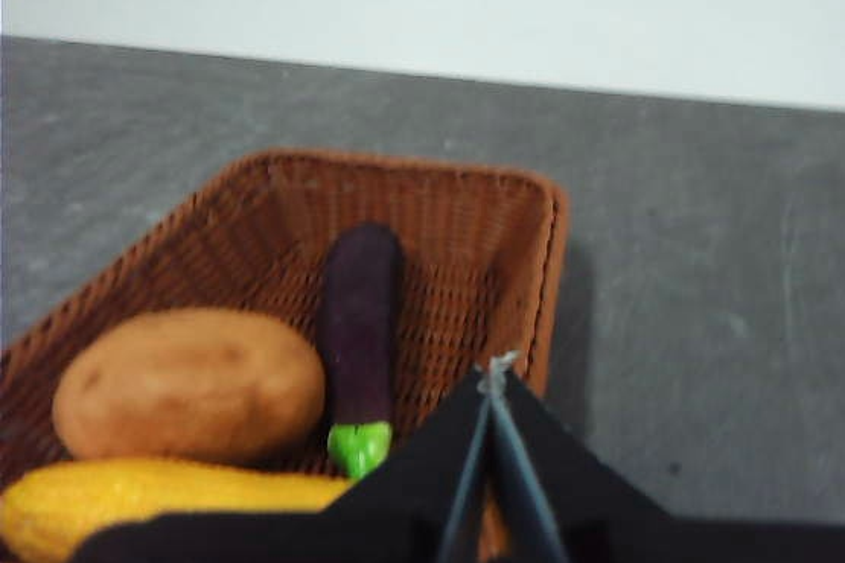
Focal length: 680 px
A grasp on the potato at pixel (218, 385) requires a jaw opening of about 2 inches.
